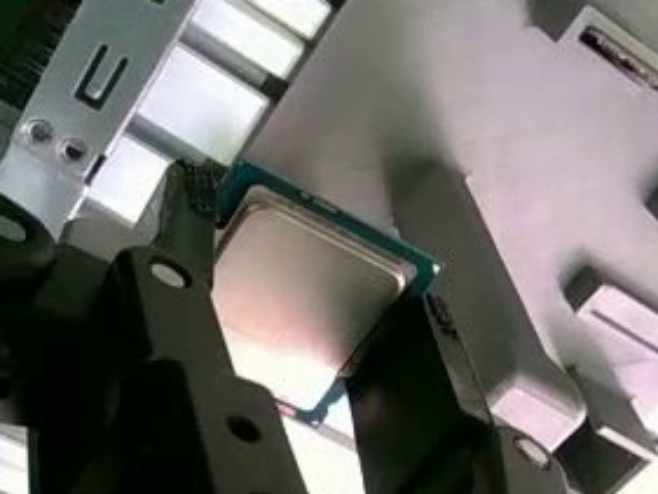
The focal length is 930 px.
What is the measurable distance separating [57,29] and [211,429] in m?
0.158

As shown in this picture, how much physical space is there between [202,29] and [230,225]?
0.206m

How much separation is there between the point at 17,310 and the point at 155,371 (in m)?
0.023

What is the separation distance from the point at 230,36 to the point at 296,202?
20.3 cm

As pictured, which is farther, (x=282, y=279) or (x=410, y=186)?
(x=410, y=186)

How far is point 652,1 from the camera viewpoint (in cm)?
33.8

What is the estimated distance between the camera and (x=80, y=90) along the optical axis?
0.163m

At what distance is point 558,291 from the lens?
38.9 cm

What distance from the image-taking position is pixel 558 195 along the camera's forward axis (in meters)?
0.369

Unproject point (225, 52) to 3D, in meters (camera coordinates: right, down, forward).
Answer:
(-0.038, -0.069, 0.338)

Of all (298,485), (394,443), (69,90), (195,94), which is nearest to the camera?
(298,485)

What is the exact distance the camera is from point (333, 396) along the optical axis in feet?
0.510

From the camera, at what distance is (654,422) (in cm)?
43.7

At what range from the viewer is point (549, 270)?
1.260 ft

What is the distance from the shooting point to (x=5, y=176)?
170mm

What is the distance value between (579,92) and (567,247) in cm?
6.3

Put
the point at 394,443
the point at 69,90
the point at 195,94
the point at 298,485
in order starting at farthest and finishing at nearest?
the point at 195,94 > the point at 69,90 > the point at 394,443 > the point at 298,485

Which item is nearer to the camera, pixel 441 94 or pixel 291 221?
pixel 291 221

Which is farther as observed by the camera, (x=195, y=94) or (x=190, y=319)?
(x=195, y=94)

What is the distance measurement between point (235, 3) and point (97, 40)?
0.179 meters

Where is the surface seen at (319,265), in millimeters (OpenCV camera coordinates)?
(-2, 3, 147)

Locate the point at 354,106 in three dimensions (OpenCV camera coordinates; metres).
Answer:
(0.009, -0.050, 0.346)

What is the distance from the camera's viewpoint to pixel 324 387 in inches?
6.08
